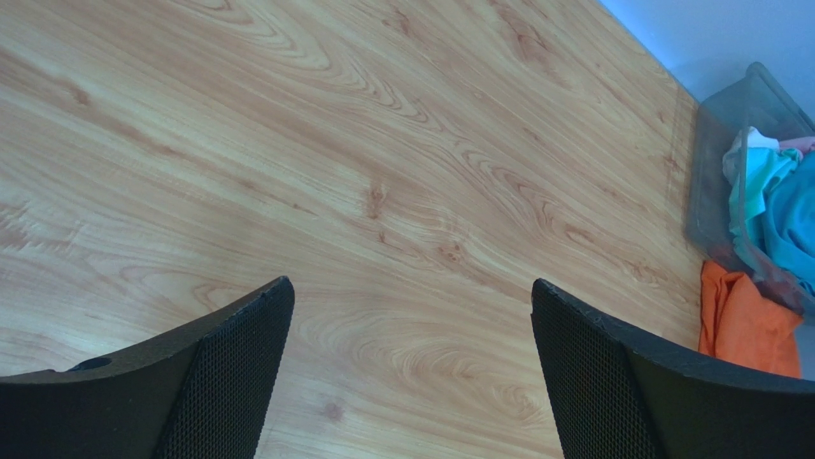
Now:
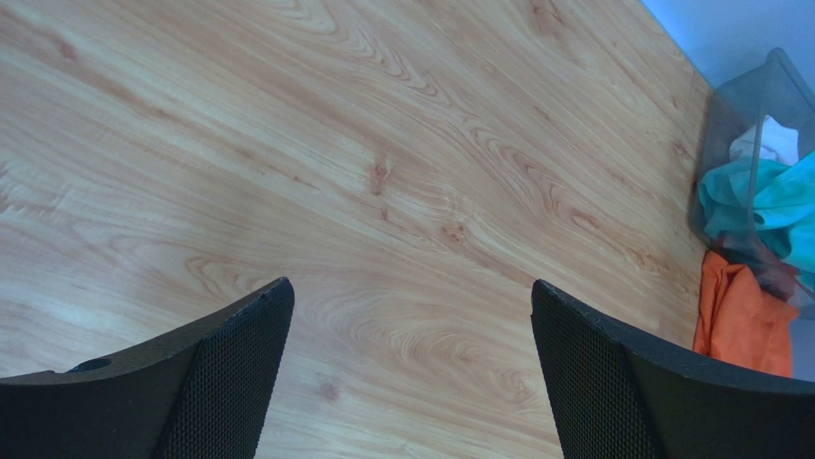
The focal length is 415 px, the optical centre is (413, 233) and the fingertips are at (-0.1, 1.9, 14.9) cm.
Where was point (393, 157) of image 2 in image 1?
[388, 182]
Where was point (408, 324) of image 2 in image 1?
[409, 343]
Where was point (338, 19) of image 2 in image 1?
[331, 56]
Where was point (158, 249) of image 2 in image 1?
[166, 278]
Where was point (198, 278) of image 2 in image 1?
[205, 305]
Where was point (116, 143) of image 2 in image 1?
[126, 179]
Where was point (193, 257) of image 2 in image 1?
[199, 284]
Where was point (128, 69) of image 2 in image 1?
[138, 111]
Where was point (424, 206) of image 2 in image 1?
[420, 227]
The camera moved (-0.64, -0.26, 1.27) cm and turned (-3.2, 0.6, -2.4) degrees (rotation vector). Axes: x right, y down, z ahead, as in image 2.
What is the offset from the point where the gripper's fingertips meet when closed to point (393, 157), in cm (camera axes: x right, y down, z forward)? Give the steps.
Same point in image 1: (388, 182)
Lens distortion: small
Without the rotation = (388, 182) rotated by (3.2, -0.6, 2.4) degrees = (386, 157)
Parallax in x = 386 - 393 = -7 px, too small to triangulate
Estimated depth ≈ 34.7 cm
Right of the camera = (x - centre x) · depth / focal length = (393 - 413) · 34.7 / 415 = -1.7 cm
Down from the camera = (y - centre y) · depth / focal length = (157 - 233) · 34.7 / 415 = -6.4 cm
From the fingertips = (right, down, depth) - fingertips = (-1.7, -6.4, 34.7) - (-0.1, 1.9, 14.9) = (-1.6, -8.3, 19.8) cm
If I closed now, would that point be between the fingertips? no
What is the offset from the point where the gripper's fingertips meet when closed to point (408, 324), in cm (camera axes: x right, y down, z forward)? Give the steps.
Same point in image 1: (409, 343)
Lens distortion: small
Without the rotation = (409, 343) rotated by (3.2, -0.6, 2.4) degrees = (401, 318)
Parallax in x = 401 - 408 = -7 px, too small to triangulate
Estimated depth ≈ 34.4 cm
Right of the camera = (x - centre x) · depth / focal length = (408 - 413) · 34.4 / 415 = -0.4 cm
Down from the camera = (y - centre y) · depth / focal length = (324 - 233) · 34.4 / 415 = 7.5 cm
From the fingertips = (right, down, depth) - fingertips = (-0.4, 7.5, 34.4) - (-0.1, 1.9, 14.9) = (-0.3, 5.6, 19.5) cm
If I closed now, would that point be between the fingertips? no
